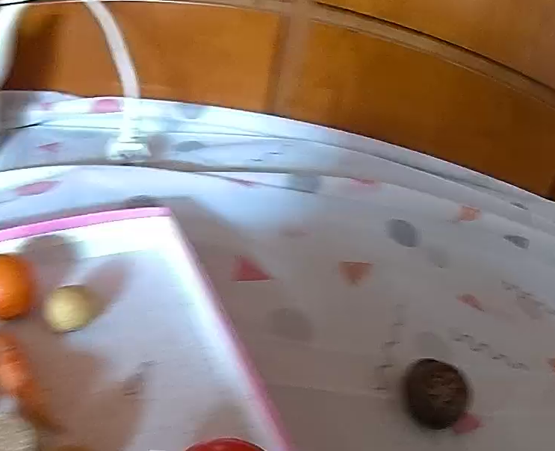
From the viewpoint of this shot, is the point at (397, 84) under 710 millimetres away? yes
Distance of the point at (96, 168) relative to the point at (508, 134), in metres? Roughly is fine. 0.46 metres
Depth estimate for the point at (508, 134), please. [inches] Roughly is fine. 20 inches
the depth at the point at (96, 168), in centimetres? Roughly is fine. 33 centimetres
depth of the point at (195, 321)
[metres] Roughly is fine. 0.25 metres
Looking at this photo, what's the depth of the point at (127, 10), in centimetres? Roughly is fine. 43 centimetres
